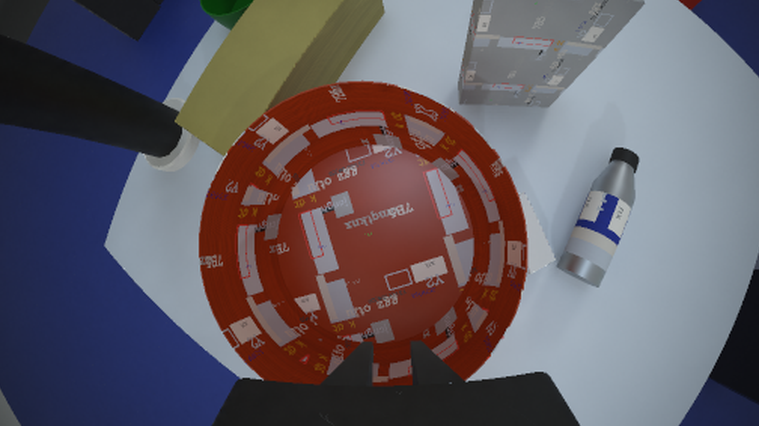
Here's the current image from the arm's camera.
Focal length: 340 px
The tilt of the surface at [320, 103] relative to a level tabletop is 87 degrees.
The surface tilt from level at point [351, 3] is 89 degrees.
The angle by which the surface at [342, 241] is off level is 0 degrees.
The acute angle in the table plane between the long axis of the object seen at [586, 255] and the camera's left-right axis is 62 degrees.
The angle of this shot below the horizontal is 82 degrees.
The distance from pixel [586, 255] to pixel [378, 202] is 8 inches.
